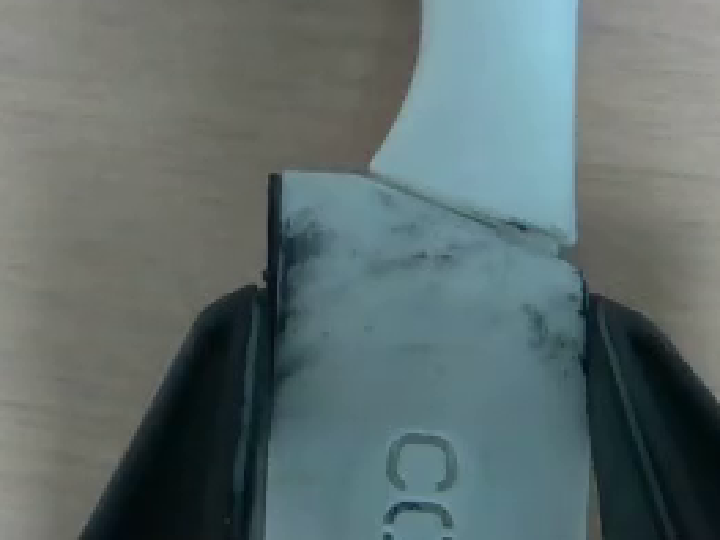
The spot at pixel (245, 179) is more remote from the camera than the spot at pixel (666, 437) by 0.048 metres.
Seen from the camera, the spot at pixel (50, 508) lies at a depth of 0.130 metres.
Looking through the camera, the spot at pixel (458, 442) is about 0.114 metres away.
